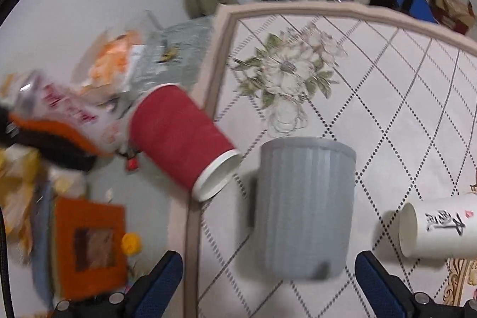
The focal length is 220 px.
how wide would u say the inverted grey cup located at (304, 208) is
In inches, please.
Something like 3.1 in.
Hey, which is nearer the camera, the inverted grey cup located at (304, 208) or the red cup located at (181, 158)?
Closer: the inverted grey cup
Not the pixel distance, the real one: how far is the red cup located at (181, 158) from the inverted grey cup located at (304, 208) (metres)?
About 0.112 m.
